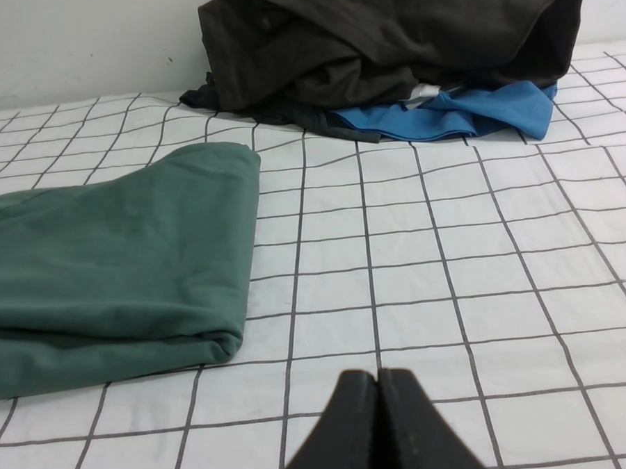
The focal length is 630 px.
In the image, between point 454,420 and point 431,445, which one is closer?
point 431,445

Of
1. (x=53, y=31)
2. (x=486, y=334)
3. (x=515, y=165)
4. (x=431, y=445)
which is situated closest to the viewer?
(x=431, y=445)

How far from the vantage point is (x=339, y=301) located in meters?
0.383

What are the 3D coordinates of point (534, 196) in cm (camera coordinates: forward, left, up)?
(45.2, -16.2, 2.8)

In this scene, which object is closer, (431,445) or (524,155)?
(431,445)

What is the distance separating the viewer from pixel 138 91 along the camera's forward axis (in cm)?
78.0

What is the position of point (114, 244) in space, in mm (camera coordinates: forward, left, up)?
(432, 132, -7)

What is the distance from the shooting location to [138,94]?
30.15 inches

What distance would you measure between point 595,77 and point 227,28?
37.6 cm

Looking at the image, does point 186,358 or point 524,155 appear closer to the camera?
point 186,358

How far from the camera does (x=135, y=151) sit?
624 millimetres

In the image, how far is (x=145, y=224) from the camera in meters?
0.447

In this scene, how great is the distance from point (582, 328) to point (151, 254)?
26.8 centimetres

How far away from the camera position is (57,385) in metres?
0.348

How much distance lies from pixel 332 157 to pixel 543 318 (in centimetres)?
26.5

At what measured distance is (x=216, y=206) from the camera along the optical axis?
0.455 m

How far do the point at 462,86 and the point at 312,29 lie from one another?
0.152 metres

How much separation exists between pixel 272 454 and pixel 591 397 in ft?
0.503

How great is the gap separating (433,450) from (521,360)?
0.255 m

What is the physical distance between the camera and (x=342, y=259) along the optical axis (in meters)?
0.421

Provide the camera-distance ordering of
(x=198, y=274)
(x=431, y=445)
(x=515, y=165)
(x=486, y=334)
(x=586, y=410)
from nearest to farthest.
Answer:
(x=431, y=445), (x=586, y=410), (x=486, y=334), (x=198, y=274), (x=515, y=165)

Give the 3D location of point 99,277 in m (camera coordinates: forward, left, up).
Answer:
(0.397, 0.130, -0.027)

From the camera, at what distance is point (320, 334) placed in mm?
361
